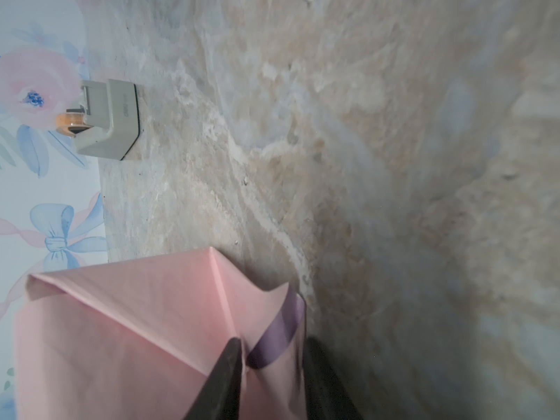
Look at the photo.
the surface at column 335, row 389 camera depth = 6.6 cm
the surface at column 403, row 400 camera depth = 7.2 cm
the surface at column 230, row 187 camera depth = 13.2 cm
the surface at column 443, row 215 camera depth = 6.3 cm
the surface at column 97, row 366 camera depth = 8.0 cm
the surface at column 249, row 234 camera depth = 12.3 cm
